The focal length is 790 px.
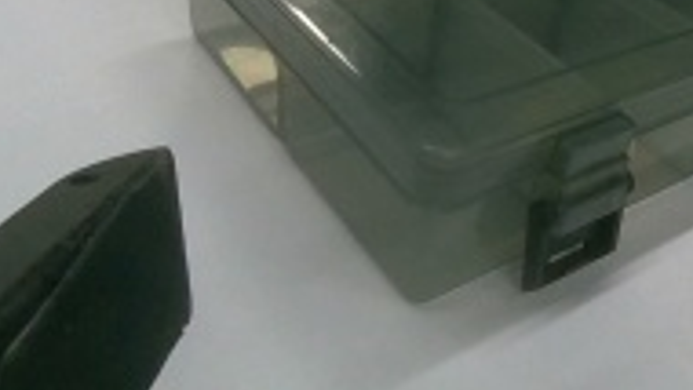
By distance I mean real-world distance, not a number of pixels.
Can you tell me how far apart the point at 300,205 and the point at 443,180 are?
57 mm

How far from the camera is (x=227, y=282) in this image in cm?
18.1

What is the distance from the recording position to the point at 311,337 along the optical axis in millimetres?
171

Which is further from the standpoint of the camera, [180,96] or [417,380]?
[180,96]

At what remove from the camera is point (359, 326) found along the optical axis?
0.570 ft

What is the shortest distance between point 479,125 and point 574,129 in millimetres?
23

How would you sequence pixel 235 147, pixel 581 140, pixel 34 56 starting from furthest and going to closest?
pixel 34 56, pixel 235 147, pixel 581 140

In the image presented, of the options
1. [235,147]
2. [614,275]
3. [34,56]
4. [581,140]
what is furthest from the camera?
[34,56]

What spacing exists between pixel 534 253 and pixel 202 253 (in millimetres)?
75

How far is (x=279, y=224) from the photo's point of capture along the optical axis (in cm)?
19.5

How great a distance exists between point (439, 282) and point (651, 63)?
0.072m

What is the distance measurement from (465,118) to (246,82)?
0.085m

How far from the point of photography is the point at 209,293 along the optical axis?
0.587ft

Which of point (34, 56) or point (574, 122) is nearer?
point (574, 122)

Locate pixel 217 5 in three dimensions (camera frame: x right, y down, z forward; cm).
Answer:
(-3.5, -5.2, 22.2)

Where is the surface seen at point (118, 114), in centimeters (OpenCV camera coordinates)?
(-6.0, -2.2, 22.3)

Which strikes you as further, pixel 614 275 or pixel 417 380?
pixel 614 275

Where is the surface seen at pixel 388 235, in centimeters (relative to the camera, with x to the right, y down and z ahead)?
(1.0, 0.9, 17.7)

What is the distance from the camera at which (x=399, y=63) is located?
0.548 feet

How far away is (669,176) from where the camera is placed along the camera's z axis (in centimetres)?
20.9

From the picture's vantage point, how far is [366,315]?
0.176 metres

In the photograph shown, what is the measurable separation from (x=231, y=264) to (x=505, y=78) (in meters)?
0.074

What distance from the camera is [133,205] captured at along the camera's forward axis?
8.4 cm
